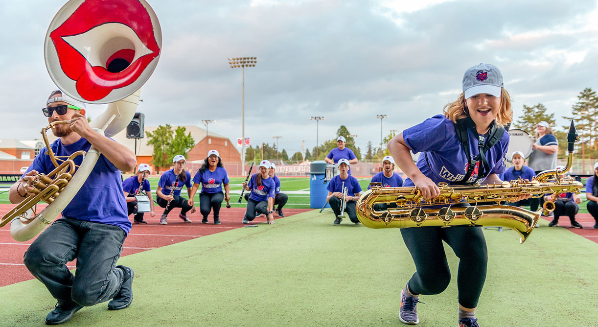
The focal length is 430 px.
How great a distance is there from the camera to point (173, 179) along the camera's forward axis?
1065 centimetres

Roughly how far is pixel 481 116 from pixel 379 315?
1.70m

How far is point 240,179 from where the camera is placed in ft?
134

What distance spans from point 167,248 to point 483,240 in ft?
16.7

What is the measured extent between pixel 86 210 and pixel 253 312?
149cm

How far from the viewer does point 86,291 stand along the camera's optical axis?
3.02 metres

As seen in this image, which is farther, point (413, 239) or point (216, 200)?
point (216, 200)

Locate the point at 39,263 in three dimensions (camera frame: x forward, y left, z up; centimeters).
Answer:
(300, 181, -70)

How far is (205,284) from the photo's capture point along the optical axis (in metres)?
4.33

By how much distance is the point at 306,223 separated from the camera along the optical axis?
31.6ft

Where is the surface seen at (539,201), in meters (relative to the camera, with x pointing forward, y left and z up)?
(9.37, -5.21, -0.84)

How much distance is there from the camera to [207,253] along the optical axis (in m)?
6.12

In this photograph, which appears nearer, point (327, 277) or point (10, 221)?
point (10, 221)

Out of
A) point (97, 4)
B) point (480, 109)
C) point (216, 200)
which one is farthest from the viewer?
point (216, 200)

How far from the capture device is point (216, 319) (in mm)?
3244

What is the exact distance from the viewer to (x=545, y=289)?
13.5 ft

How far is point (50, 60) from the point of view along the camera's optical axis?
3.01 metres

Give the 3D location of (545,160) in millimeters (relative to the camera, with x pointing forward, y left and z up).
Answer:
(9529, -5451, 57)

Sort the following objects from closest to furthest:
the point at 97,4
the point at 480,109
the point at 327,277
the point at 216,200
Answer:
the point at 480,109 → the point at 97,4 → the point at 327,277 → the point at 216,200

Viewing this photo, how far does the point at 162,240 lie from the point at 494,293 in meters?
5.65

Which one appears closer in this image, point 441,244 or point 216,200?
point 441,244

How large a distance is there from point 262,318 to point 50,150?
6.34 feet

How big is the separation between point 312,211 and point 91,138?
1015 cm
